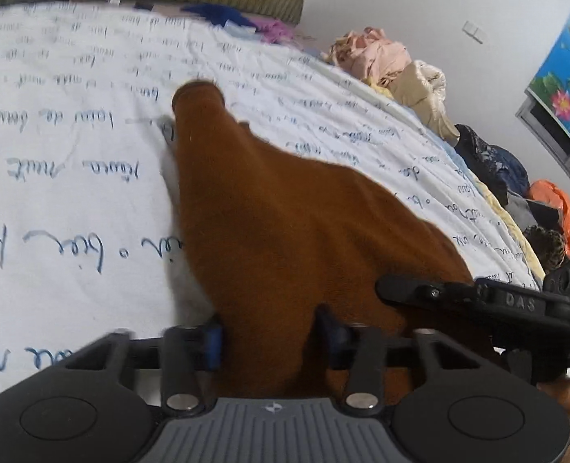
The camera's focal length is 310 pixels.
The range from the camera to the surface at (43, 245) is 13.0 cm.
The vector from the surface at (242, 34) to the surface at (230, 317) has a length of 90.5 cm.
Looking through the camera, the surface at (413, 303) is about 16.9 cm away.
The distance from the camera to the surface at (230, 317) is 12.6 cm.
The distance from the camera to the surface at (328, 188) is 24.7 cm.
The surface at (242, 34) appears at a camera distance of 77.3 cm.
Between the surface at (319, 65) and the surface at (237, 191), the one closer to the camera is the surface at (237, 191).
